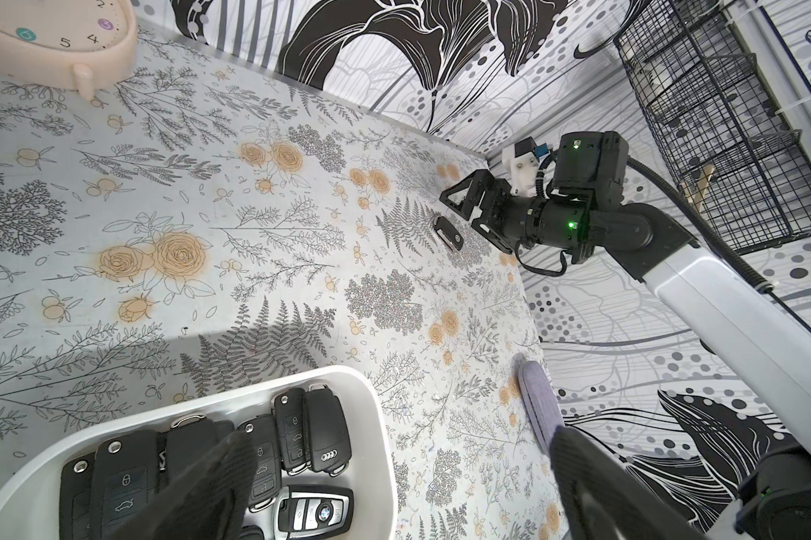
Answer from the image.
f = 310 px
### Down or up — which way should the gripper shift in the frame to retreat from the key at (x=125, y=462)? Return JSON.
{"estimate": "up"}

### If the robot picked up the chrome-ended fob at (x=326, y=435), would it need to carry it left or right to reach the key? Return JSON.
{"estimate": "left"}

